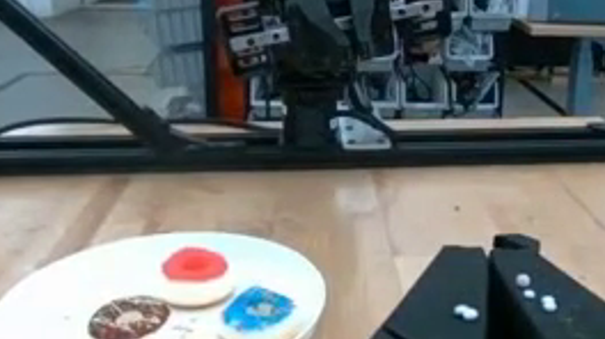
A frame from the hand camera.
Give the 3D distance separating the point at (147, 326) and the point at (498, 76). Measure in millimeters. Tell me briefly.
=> Straight-line distance, the point at (147, 326) to the point at (498, 76): 1915mm.
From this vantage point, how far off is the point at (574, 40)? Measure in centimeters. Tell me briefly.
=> Seen from the camera, the point at (574, 40) lies at a depth of 226.6cm.
